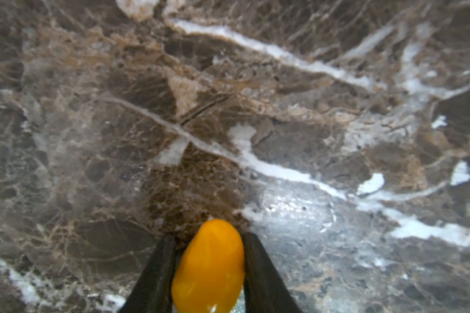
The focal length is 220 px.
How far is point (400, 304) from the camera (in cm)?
10.6
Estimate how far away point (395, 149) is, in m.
0.091
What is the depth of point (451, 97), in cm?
8.7
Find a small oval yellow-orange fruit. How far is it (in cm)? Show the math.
Location: (208, 278)
Edge pixels: (180, 260), (242, 284)
Size in pixels = √((242 - 180)² + (284 - 260)²) = 66 px
Physical size ≈ 2.5 cm
Distance from the camera = focal length × physical size / size in pixels = 220 × 2.5 / 66 = 8.3 cm
